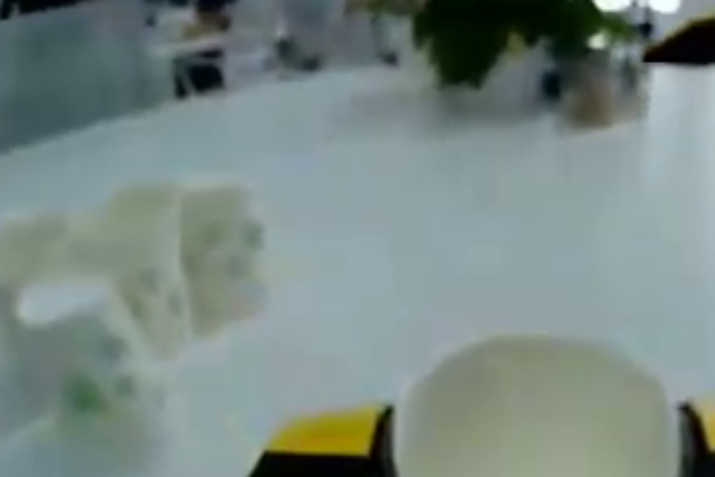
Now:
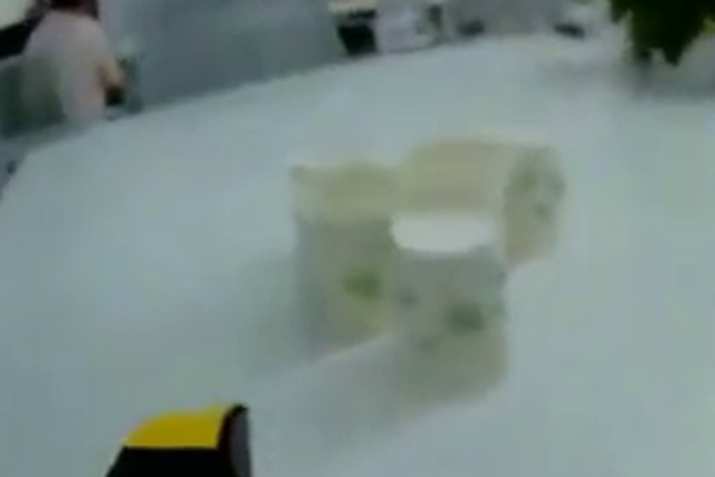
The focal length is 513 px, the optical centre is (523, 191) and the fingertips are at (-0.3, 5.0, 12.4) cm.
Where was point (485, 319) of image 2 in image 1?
[108, 396]
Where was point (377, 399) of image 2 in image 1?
[51, 475]
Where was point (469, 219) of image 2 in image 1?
[91, 280]
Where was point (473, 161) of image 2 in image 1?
[150, 213]
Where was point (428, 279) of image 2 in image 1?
[42, 351]
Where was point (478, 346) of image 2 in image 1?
[116, 423]
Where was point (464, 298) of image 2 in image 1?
[75, 371]
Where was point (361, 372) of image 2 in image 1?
[38, 448]
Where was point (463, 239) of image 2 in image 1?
[64, 307]
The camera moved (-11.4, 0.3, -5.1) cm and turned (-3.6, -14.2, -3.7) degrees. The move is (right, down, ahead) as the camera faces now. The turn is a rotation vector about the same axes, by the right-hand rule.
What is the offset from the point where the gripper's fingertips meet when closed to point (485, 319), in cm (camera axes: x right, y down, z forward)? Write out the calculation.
In image 1: (108, 396)
Lens distortion: too large to triangulate
Depth ≈ 23.6 cm
Right of the camera ≈ -1.8 cm
Down from the camera ≈ 6.1 cm
Offset = (right, down, depth) - fingertips = (-1.8, 6.1, 23.6) - (-0.3, 5.0, 12.4) = (-1.5, 1.1, 11.2) cm
Between the fingers? no
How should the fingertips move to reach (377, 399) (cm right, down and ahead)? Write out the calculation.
In image 1: (51, 475)
Lens distortion: too large to triangulate
Depth ≈ 24.0 cm
Right of the camera ≈ -7.5 cm
Down from the camera ≈ 10.7 cm
Offset = (right, down, depth) - fingertips = (-7.5, 10.7, 24.0) - (-0.3, 5.0, 12.4) = (-7.2, 5.7, 11.6) cm
Between the fingers? no
